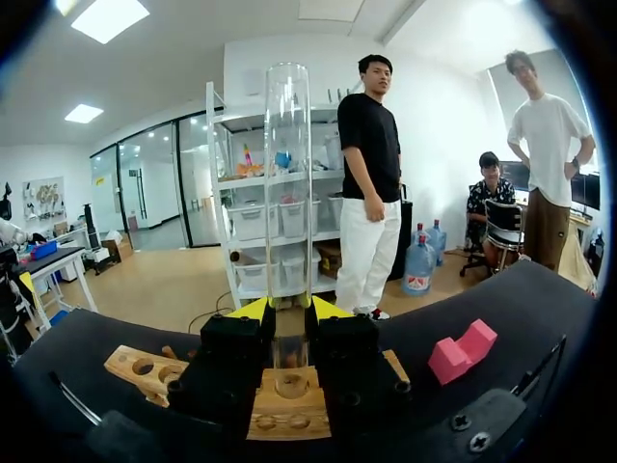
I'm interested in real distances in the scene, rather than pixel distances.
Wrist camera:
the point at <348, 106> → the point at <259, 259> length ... 1.19 metres
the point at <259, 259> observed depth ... 1.50 metres
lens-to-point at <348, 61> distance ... 1.49 metres
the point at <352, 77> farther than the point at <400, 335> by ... 1.33 metres
